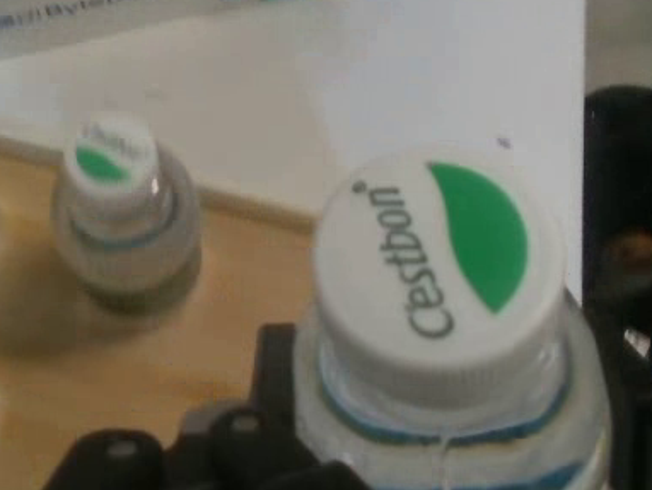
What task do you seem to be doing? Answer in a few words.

Picking up or moving a bottle

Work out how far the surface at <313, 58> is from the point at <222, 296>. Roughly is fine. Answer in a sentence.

The 3D distance between the surface at <313, 58> and the point at <222, 296> comes to 146 mm.

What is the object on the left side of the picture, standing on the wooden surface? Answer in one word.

Bottle

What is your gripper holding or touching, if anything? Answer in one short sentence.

The gripper appears to be holding a bottle with a white Cestbon cap.

